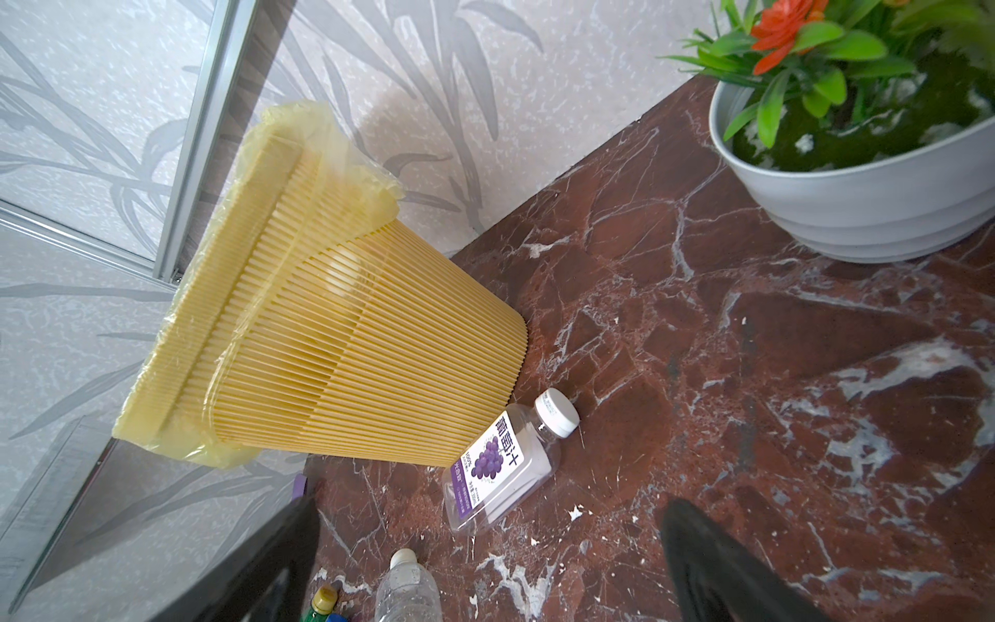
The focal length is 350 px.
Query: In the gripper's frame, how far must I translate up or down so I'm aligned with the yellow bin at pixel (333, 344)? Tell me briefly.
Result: Move 5.4 cm down.
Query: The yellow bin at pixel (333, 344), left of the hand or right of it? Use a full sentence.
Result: With respect to the fingers, the yellow bin at pixel (333, 344) is located on the left.
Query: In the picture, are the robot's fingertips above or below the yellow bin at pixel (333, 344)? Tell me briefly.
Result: The robot's fingertips appear below the yellow bin at pixel (333, 344) in the picture.
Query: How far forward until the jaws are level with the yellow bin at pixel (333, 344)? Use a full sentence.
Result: To be level with the yellow bin at pixel (333, 344), the gripper must still advance 17.1 cm.
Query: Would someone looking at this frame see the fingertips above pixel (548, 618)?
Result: Yes.
